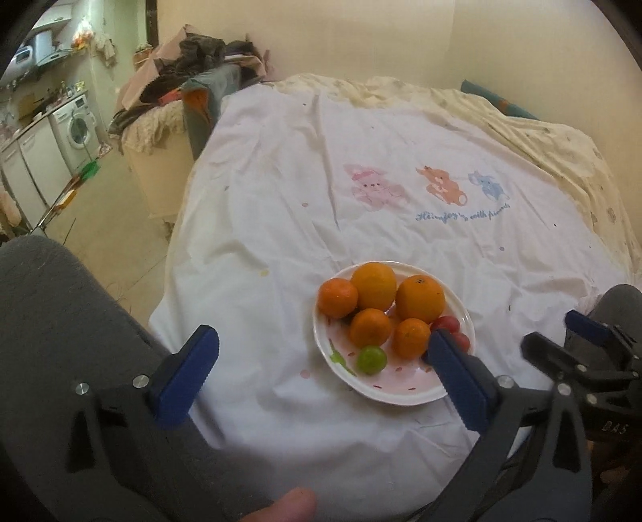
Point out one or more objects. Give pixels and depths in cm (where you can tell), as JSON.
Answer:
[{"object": "white sheet", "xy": [361, 153], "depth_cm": 55.7}, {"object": "white plate", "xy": [401, 396], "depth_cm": 20.3}, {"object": "washing machine", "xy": [78, 129]}, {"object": "green fruit", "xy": [371, 359], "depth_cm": 22.9}]

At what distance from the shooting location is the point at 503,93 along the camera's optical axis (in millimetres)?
967

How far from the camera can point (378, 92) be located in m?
0.975

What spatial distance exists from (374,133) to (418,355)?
606mm

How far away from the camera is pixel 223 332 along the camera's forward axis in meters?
0.239

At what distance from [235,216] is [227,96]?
44.6cm

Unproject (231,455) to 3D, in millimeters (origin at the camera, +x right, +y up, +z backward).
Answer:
(-82, -177, -158)

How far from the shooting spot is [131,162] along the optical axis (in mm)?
670

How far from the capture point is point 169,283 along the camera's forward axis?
0.303 meters

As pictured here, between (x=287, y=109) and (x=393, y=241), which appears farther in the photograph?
(x=287, y=109)

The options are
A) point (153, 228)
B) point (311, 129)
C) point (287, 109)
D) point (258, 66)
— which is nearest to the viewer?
point (311, 129)

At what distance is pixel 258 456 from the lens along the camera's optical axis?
16.1 centimetres

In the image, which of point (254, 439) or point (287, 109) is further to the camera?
point (287, 109)

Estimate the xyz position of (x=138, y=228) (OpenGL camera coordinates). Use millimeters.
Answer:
(-978, 157, -1037)

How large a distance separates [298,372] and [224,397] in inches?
3.08

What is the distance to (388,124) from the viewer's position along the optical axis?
702 mm

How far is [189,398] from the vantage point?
0.072 metres

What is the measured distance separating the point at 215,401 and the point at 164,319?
0.140 meters
